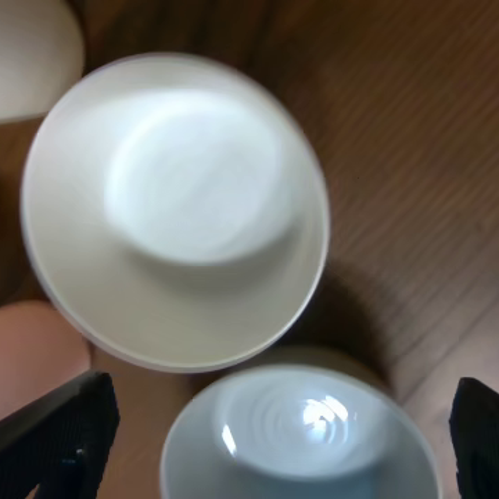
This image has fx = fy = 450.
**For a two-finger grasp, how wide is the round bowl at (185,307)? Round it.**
About 12 centimetres.

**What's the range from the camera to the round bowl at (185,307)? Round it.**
About 22 centimetres.

